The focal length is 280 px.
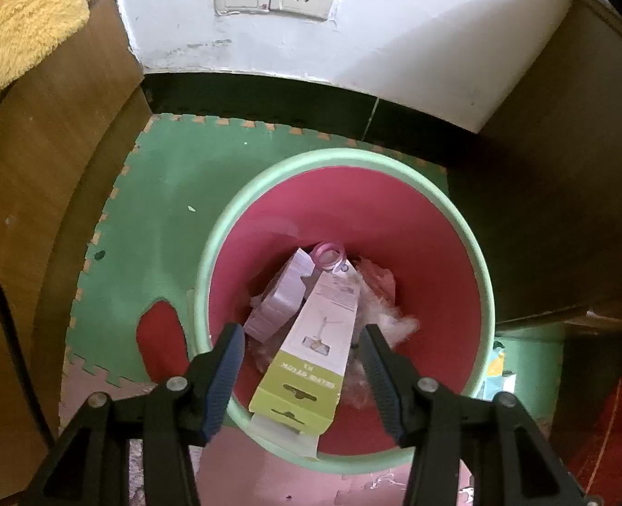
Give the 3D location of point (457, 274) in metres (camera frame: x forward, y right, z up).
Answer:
(0.243, 0.140, -0.020)

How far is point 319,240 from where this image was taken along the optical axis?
1.191 ft

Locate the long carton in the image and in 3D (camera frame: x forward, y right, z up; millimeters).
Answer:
[311,357], at (197, 1, -76)

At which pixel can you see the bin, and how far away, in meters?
(478, 265), 0.216 meters

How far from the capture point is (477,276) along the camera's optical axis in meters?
0.217

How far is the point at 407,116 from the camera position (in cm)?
46.1

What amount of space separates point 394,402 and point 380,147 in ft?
1.825

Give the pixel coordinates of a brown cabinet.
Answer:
(37, 164)

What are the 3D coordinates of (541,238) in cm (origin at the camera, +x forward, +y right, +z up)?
(26.4, 28.9, 1.9)

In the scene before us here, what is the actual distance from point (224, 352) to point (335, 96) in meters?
0.486

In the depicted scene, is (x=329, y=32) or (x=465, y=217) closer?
(x=329, y=32)

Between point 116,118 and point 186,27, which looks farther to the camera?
point 116,118

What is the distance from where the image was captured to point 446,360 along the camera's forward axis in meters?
0.233

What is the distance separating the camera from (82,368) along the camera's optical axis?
0.354 m

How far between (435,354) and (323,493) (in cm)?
33.4

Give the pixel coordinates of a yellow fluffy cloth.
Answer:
[23, 22]

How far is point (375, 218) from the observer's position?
0.300 m

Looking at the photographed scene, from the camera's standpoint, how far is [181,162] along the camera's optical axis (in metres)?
0.491

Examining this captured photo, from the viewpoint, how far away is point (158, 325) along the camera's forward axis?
389 millimetres

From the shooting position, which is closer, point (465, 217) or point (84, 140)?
point (84, 140)

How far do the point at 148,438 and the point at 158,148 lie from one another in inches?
23.17
